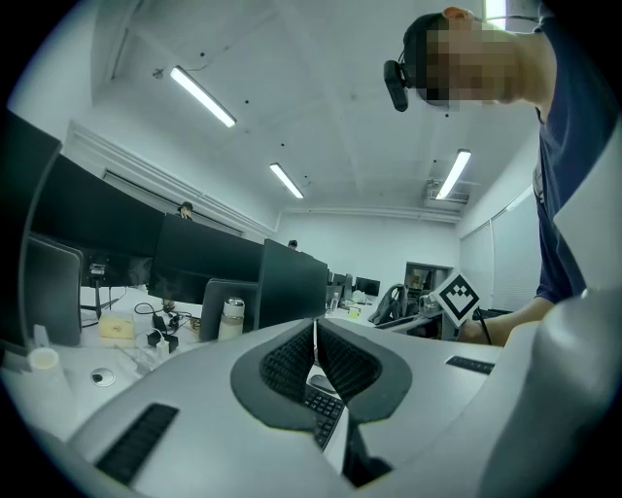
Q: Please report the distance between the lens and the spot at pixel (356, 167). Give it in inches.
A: 116.2
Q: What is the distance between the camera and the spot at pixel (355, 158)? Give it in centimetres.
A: 270.9
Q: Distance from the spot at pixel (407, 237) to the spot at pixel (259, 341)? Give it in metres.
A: 3.992
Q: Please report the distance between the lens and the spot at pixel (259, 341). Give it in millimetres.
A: 71
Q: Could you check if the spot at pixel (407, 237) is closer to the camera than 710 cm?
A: Yes.
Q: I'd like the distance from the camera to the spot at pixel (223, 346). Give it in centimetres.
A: 6.2
